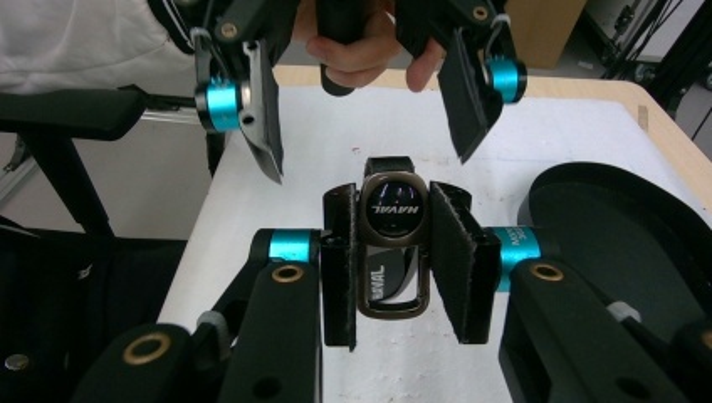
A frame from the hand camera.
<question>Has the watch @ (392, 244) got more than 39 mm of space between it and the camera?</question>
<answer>yes</answer>
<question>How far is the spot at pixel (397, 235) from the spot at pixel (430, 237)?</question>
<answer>9 mm</answer>
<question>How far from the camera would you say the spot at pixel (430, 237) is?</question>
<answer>93 mm</answer>
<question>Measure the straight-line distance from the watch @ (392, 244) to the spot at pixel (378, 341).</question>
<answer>201 mm</answer>
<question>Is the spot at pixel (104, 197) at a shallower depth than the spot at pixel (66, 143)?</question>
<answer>no</answer>
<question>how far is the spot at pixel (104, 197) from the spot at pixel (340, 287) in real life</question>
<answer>1408 mm</answer>
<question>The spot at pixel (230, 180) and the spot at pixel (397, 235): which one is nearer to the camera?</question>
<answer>the spot at pixel (397, 235)</answer>
